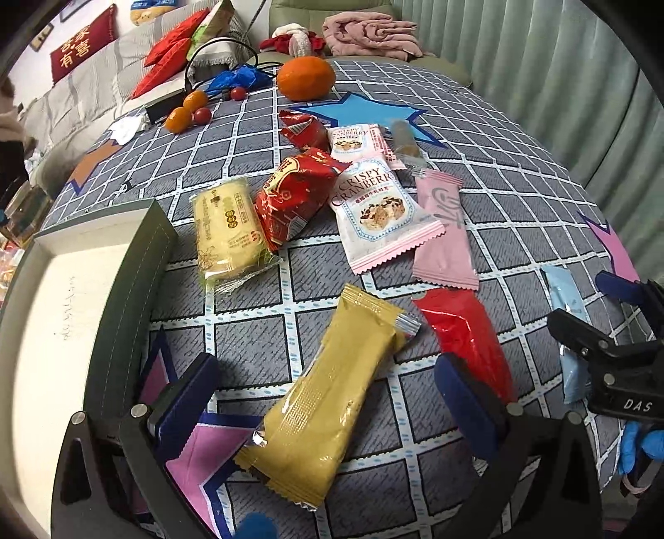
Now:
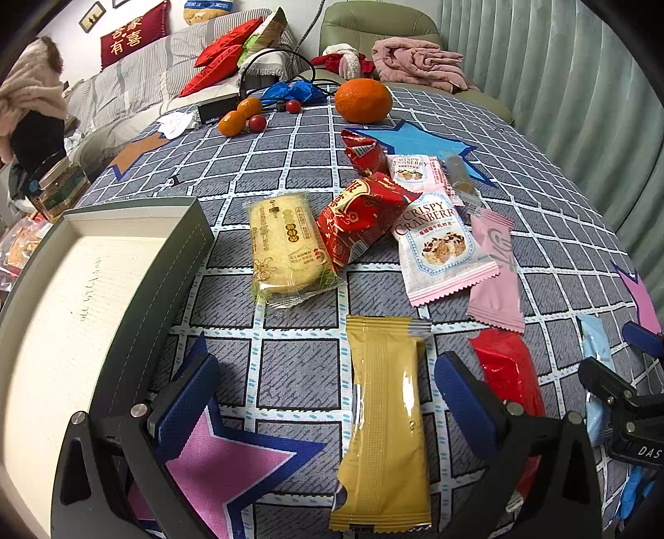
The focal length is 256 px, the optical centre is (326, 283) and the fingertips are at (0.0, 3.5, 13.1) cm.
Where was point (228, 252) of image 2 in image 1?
[179, 246]
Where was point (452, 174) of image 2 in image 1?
[396, 139]
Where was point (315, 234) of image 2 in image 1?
[252, 217]
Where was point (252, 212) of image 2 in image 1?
[196, 205]
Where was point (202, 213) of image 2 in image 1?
[162, 212]
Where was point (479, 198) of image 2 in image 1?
[425, 159]
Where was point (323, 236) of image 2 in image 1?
[260, 217]
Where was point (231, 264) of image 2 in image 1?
[181, 258]
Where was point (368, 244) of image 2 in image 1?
[305, 219]
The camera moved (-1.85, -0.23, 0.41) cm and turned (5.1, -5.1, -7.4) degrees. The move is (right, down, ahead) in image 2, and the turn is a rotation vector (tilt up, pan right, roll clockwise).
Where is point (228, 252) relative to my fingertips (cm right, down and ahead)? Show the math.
Same point in image 1: (179, 246)
Lens distortion: too large to triangulate
Depth by eye ≈ 15.3 cm
Right of the camera ≈ -6.2 cm
Down from the camera ≈ -2.0 cm
From the fingertips = (right, down, depth) - fingertips = (-6.2, -2.0, 15.3) - (0.0, 3.5, 13.1) = (-6.2, -5.5, 2.2) cm
Between the fingers? no
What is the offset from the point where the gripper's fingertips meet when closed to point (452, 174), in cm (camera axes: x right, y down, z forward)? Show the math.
Same point in image 1: (396, 139)
Lens distortion: too large to triangulate
Depth by eye ≈ 19.1 cm
Right of the camera ≈ 11.1 cm
Down from the camera ≈ -9.6 cm
From the fingertips = (right, down, depth) - fingertips = (11.1, -9.6, 19.1) - (0.0, 3.5, 13.1) = (11.1, -13.1, 6.0) cm
Between the fingers? no
